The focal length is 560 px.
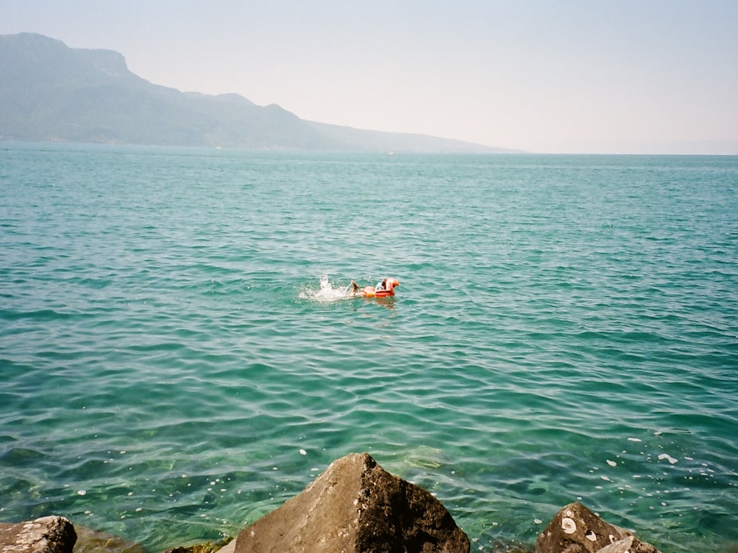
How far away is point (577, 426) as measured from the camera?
13.0m

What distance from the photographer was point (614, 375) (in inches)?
633

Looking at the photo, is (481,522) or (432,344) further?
(432,344)

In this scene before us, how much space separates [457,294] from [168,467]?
16.8 m

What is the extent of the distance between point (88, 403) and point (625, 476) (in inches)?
476

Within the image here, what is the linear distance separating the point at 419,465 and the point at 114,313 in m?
13.9

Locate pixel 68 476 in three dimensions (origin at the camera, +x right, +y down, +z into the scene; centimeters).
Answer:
(-557, 371, 1047)

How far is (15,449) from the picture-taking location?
11311 mm

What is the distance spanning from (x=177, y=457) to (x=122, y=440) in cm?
150

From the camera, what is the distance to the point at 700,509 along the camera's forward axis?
10119 mm

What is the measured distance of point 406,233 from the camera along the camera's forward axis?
44.3 meters

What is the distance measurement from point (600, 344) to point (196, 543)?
14375 millimetres

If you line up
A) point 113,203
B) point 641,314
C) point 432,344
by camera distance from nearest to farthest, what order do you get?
point 432,344
point 641,314
point 113,203

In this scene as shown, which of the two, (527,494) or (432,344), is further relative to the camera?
(432,344)

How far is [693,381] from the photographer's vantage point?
15767 millimetres

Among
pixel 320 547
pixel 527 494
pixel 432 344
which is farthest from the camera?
pixel 432 344

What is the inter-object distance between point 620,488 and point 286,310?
46.6 feet

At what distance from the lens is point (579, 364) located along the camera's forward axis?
16828 millimetres

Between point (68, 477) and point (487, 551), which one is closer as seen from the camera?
point (487, 551)

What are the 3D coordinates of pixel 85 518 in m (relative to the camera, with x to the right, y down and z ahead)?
(-4.66, 3.98, 9.29)

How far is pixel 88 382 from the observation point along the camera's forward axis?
48.0 feet

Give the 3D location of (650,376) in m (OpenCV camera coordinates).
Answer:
(8.08, 2.87, 16.10)

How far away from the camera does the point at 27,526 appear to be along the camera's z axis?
22.4 feet
